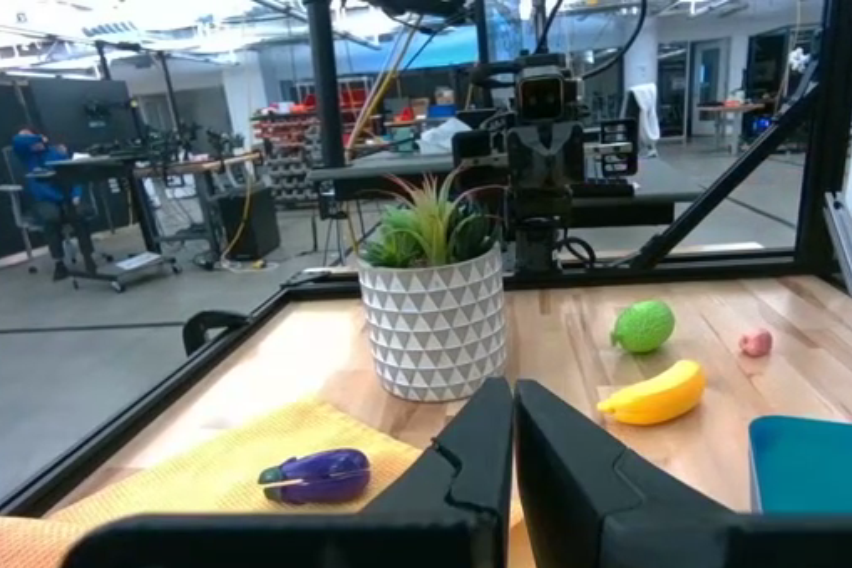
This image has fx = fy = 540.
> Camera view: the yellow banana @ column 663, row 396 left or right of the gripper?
Right
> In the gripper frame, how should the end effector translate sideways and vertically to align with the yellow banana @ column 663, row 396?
123 mm to the right and 123 mm down
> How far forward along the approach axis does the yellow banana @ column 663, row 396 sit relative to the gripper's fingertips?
223 mm
